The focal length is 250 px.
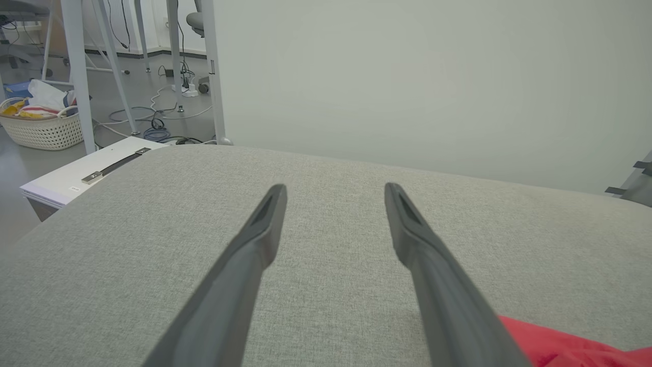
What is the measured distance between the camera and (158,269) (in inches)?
9.15

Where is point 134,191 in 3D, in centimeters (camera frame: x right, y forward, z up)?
(-25.8, 32.9, -2.4)

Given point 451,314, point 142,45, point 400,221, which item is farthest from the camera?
point 142,45

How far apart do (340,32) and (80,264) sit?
0.579 meters

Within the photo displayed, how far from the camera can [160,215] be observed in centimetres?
29.1

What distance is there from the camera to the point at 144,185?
1.119 feet

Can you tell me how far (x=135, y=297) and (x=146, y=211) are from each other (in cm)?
11.9

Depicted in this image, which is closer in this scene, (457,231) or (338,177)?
(457,231)

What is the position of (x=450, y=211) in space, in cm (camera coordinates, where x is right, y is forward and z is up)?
(17.7, 35.1, -5.3)

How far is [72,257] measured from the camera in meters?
0.235

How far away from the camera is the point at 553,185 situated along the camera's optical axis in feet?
2.265

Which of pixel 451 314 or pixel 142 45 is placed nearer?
pixel 451 314

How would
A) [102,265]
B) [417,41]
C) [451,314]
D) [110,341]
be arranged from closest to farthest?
[451,314] → [110,341] → [102,265] → [417,41]

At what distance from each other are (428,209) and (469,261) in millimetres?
90

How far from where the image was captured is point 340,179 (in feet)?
1.295

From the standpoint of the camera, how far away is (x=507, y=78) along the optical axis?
0.553 metres

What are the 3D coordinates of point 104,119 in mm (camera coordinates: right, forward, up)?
(-1222, 1326, 306)

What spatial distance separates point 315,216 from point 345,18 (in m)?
0.449

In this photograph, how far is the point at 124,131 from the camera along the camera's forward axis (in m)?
1.218

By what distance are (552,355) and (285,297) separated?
217mm

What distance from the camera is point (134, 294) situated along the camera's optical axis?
0.210 metres

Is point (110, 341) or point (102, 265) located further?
point (102, 265)

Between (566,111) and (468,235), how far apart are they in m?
0.532
